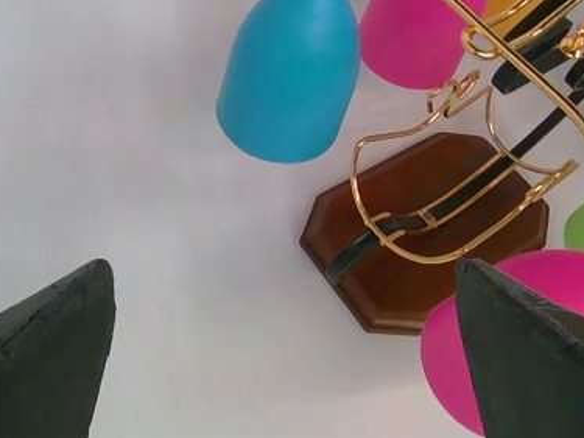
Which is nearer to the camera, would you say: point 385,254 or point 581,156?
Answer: Point 385,254
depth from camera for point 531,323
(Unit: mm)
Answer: 103 millimeters
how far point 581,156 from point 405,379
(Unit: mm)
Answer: 304 millimeters
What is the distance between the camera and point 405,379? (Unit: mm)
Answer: 446 millimeters
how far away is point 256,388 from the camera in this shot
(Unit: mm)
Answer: 424 millimeters
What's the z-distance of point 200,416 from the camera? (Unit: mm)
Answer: 408 millimeters
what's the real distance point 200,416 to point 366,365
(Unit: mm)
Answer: 125 millimeters
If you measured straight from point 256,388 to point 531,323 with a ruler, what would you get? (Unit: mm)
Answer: 342 millimeters
